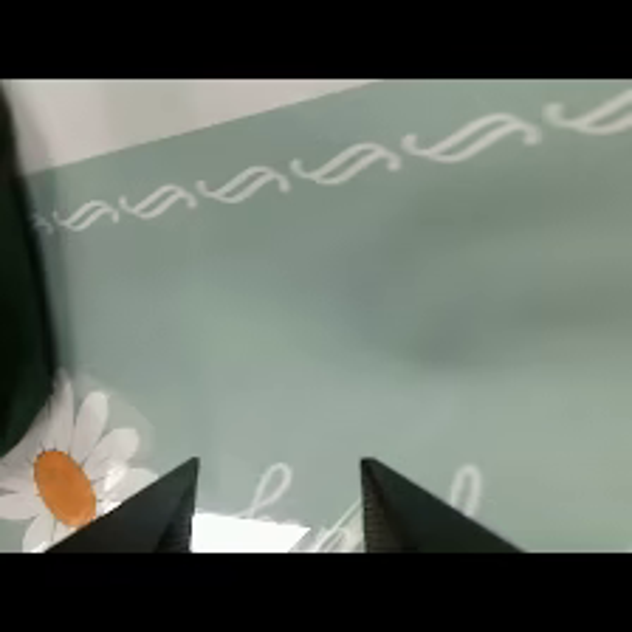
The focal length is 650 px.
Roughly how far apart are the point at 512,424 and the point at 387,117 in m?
0.093

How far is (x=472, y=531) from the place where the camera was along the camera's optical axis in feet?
0.463

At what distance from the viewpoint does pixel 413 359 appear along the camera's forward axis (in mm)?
194

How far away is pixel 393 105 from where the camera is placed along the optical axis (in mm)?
175

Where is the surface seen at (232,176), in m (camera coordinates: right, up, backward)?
(-0.013, 0.056, -0.208)

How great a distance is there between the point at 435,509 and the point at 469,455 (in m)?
0.045

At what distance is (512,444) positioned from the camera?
18.6cm

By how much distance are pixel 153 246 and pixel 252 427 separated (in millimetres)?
75

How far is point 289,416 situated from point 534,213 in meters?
0.104

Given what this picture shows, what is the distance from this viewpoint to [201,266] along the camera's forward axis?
226 mm

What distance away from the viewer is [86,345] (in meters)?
0.270

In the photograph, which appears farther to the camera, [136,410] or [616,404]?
[136,410]

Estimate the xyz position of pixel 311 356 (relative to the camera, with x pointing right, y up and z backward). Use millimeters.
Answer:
(12, -2, -213)

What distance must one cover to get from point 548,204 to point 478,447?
72mm

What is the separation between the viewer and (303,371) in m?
0.217

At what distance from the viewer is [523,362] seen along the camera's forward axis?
0.177 m

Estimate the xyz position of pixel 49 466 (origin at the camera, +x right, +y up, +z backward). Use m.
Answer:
(-0.107, -0.055, -0.308)

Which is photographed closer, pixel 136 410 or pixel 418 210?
pixel 418 210

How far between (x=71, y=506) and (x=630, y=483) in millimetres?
237

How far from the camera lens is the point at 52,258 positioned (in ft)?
0.871

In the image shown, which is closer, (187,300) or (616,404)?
(616,404)
